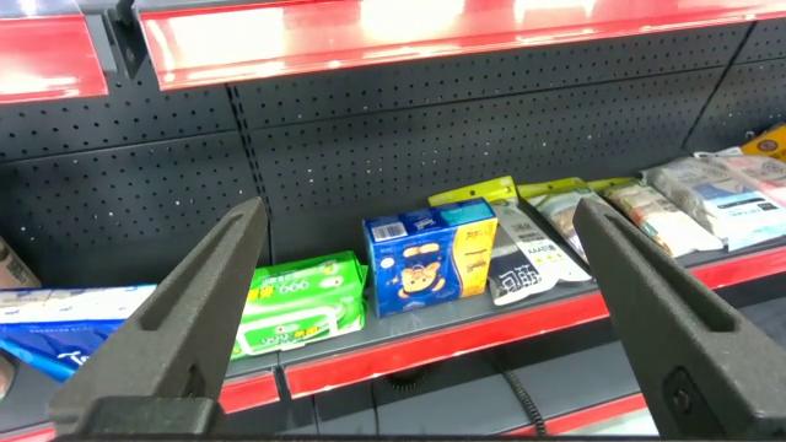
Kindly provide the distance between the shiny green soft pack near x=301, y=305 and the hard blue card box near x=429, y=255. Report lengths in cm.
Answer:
16.2
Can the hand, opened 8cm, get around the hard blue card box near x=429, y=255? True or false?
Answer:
false
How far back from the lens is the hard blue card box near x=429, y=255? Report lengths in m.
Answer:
0.492
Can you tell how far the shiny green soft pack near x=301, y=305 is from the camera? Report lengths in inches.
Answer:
18.1
